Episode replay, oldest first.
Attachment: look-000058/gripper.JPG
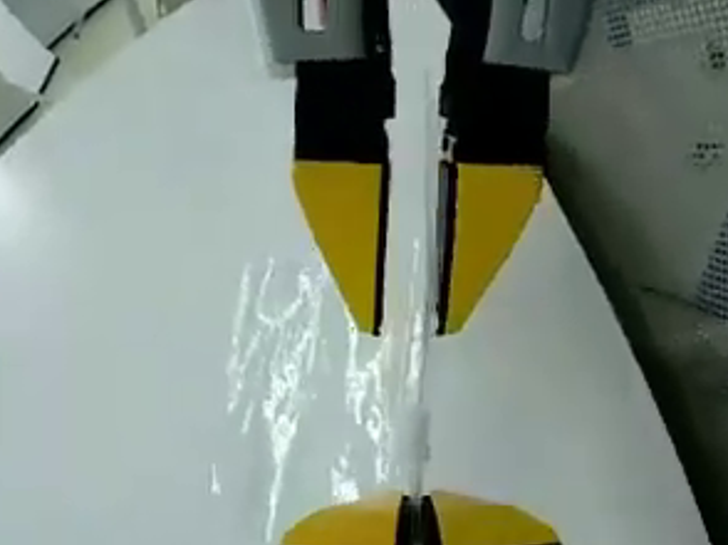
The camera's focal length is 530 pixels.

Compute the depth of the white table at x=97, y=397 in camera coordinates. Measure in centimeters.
36.2 cm
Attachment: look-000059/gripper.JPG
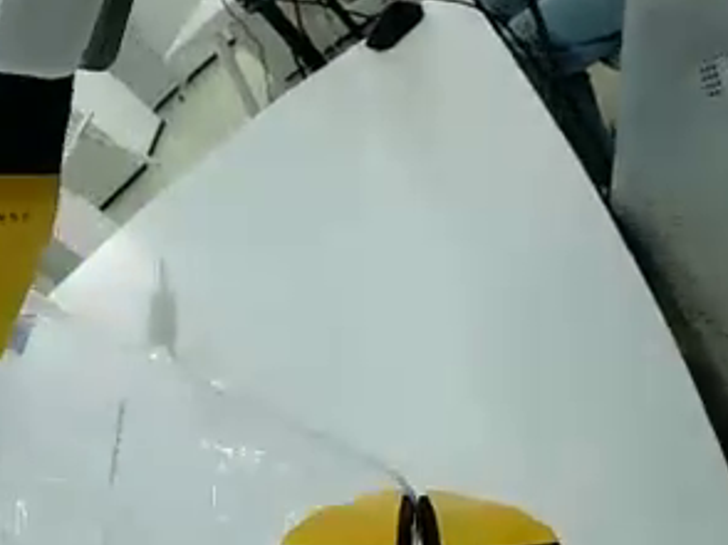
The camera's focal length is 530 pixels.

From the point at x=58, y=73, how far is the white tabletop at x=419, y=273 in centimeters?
35.3 cm
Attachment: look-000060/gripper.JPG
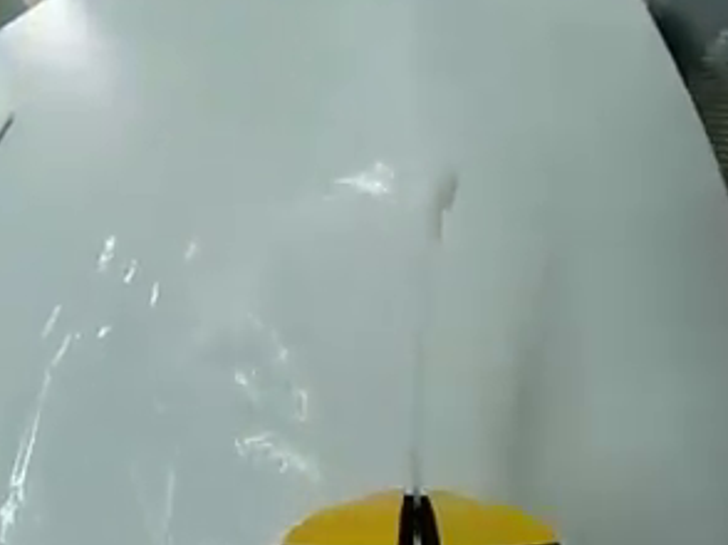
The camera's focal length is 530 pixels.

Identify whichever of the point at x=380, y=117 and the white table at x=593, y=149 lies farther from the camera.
the point at x=380, y=117
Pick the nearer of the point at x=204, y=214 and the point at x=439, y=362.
the point at x=439, y=362
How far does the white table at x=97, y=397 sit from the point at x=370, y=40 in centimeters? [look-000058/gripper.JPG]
35.7 cm
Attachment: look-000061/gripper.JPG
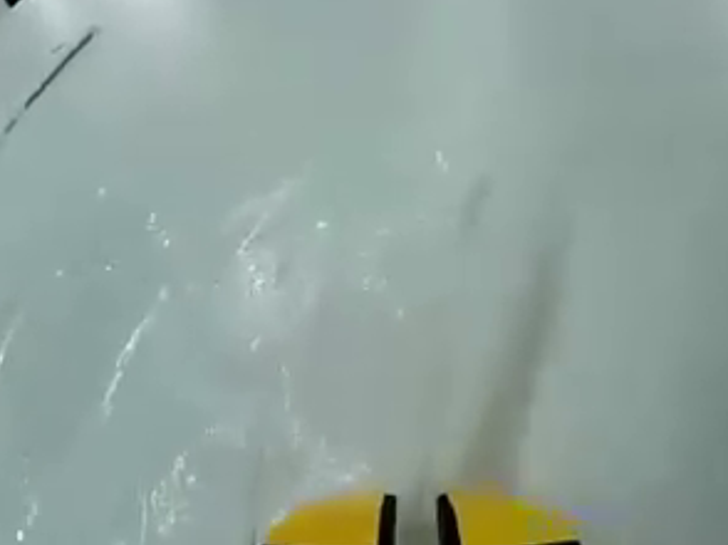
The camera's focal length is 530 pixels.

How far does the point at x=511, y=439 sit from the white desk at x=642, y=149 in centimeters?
12.0 cm
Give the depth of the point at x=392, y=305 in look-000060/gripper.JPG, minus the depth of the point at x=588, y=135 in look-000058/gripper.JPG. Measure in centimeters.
-6.5 cm
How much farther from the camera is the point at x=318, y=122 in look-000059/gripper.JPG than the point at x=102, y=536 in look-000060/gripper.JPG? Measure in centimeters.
50.1 cm
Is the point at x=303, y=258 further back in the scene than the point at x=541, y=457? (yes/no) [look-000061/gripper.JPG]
yes
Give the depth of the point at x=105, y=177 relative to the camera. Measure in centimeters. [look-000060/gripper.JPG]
31.0 cm
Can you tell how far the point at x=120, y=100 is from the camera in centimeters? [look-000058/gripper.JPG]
61.1 cm
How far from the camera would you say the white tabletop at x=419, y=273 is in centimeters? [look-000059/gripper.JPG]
41.1 cm
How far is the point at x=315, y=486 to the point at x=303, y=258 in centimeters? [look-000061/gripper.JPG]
8.3 cm
